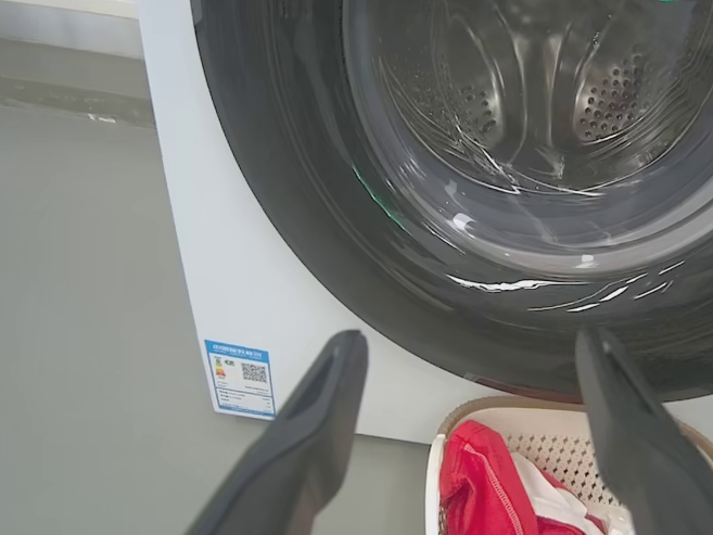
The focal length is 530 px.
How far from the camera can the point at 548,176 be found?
0.450 metres

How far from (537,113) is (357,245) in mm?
189

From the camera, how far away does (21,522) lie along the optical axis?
602 millimetres

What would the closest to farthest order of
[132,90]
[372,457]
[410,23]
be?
[410,23] → [372,457] → [132,90]

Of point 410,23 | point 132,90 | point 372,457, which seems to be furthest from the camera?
point 132,90

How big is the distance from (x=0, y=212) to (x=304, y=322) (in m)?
0.809

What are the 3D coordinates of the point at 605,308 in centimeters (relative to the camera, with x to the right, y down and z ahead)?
(20.6, 3.4, 40.8)

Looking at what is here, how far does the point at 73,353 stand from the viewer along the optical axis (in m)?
0.807

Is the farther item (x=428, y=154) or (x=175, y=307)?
(x=175, y=307)

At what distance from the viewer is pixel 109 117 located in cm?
140.8

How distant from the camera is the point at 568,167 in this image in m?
0.442

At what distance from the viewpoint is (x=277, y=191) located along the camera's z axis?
1.461ft

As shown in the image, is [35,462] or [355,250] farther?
[35,462]

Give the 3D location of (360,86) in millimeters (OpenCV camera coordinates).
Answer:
(6, -142, 429)

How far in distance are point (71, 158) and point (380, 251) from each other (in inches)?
41.73

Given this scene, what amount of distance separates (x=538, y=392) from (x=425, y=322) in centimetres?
11.6

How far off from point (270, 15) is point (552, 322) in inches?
12.51

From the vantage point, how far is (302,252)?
1.543 feet

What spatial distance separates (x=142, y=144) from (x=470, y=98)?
3.615 feet

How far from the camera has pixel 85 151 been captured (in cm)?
131.3

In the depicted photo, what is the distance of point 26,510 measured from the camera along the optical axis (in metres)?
0.612

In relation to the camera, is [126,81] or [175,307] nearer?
[175,307]

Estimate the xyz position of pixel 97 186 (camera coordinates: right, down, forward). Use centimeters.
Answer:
(-50.6, -16.0, 118.6)
